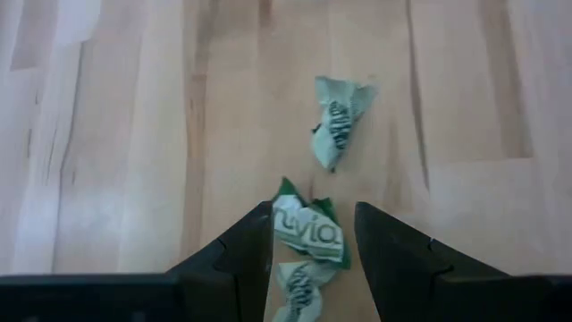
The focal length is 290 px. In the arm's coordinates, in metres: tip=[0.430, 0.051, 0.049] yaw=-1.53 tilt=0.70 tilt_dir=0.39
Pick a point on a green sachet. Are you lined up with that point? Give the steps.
Green sachet: pixel (305, 233)
Where the gripper would land if it went straight down: (332, 225)
Error right in the image: about -0.013 m
Error up in the image: about -0.004 m
Image right, in the arm's axes = (cos(yaw), sin(yaw)) = (cos(-1.53), sin(-1.53)) = (0.041, -0.999)
Image up, in the arm's axes = (-sin(yaw), cos(yaw)) = (0.999, 0.041)
Move = error right * image right + error up * image up = -0.013 * (0.041, -0.999) + (-0.004) * (0.999, 0.041) = (-0.005, 0.013) m
Target = tip + move = (0.430, 0.051) + (-0.005, 0.013) = (0.425, 0.064) m
Distance to move = sqrt((-0.005)^2 + 0.013^2) = 0.014 m
Lined up (within 0.02 m)? 0.014 < 0.02, so yes
